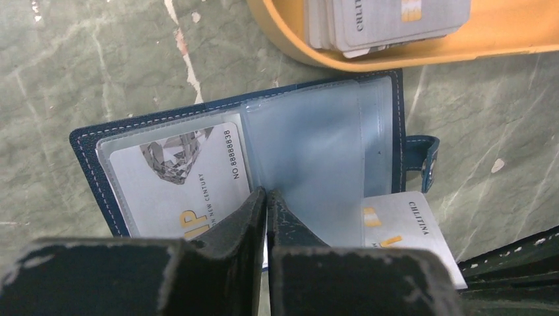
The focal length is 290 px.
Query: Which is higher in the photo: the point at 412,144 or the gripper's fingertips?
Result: In the photo, the point at 412,144 appears higher than the gripper's fingertips.
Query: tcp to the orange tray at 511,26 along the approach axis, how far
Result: Around 7.0cm forward.
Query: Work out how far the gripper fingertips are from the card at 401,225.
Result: About 6.6cm.
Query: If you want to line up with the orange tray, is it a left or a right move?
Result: Pretty sure it's right.
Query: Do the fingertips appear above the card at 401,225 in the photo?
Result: Yes.
